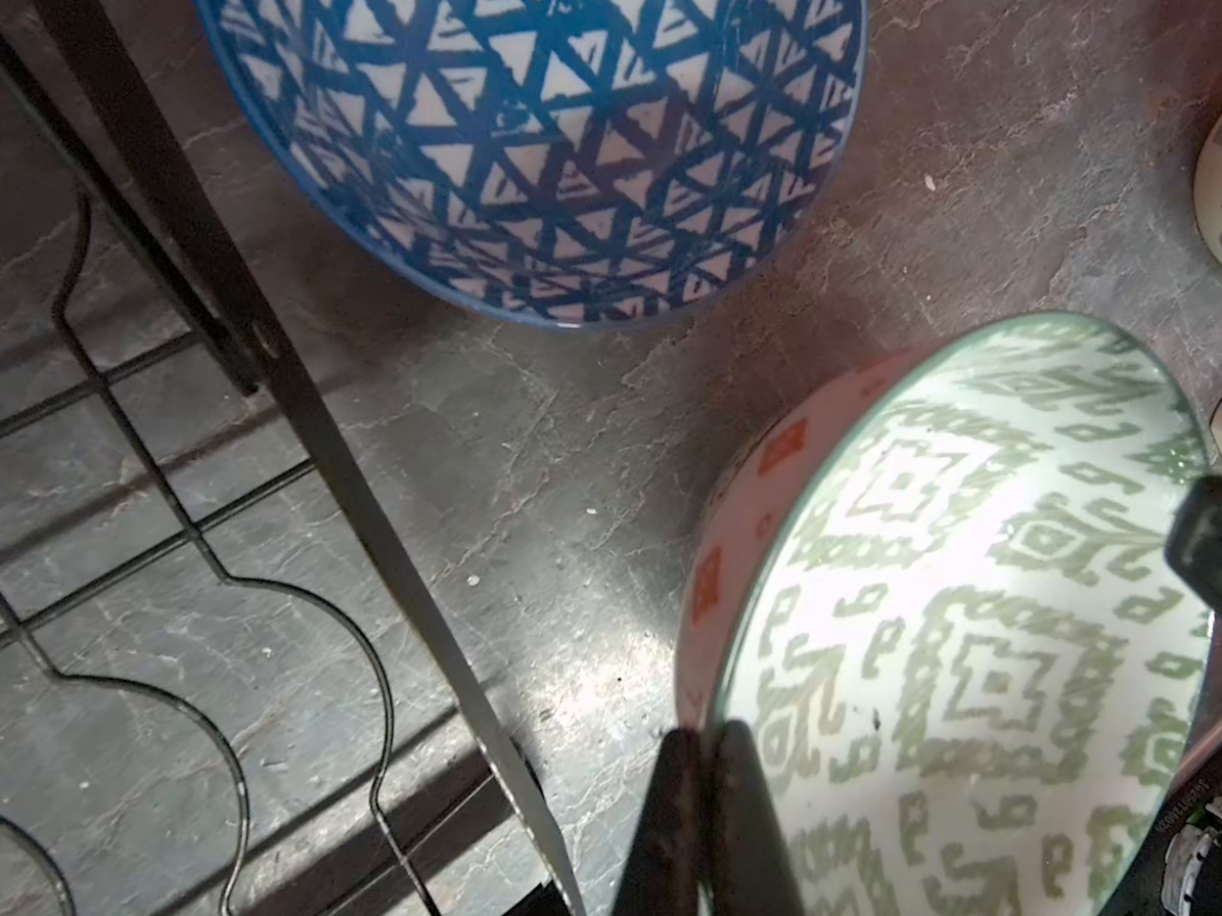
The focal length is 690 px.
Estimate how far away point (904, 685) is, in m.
0.163
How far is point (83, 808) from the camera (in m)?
0.169
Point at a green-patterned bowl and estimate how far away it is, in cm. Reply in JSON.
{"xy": [963, 644], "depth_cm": 16.5}
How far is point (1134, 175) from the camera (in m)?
0.296
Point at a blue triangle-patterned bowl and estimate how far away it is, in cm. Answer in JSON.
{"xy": [515, 39], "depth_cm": 15.9}
